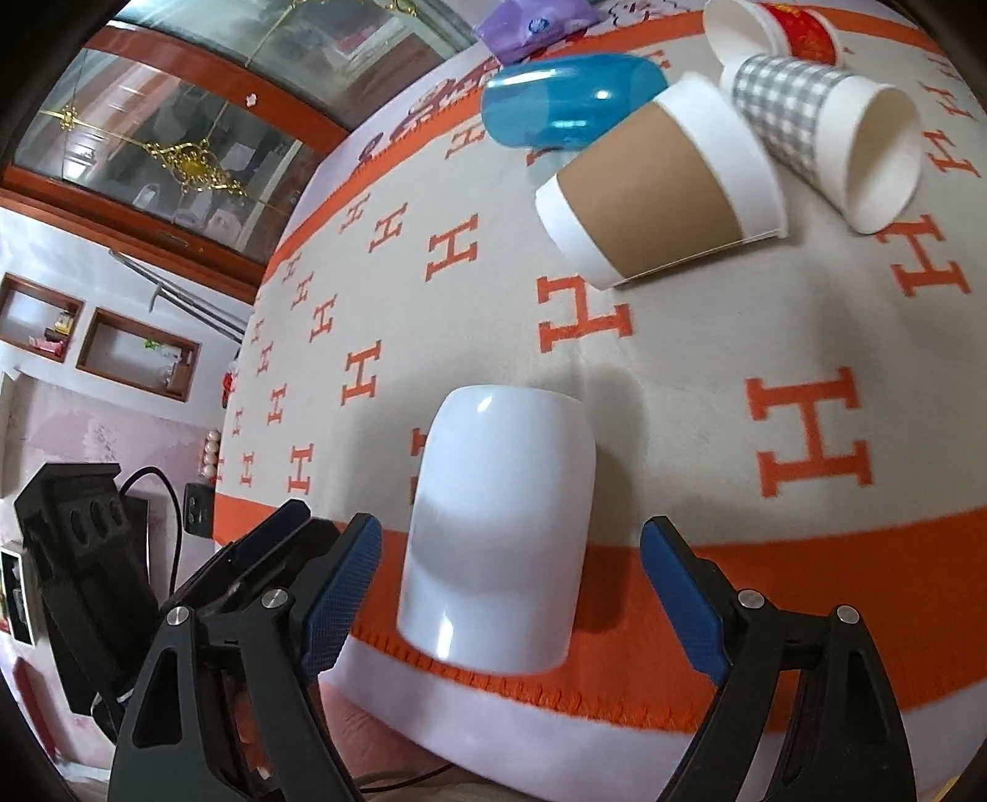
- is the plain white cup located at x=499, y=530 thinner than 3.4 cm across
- No
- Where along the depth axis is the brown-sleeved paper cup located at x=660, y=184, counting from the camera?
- Approximately 10.1 cm
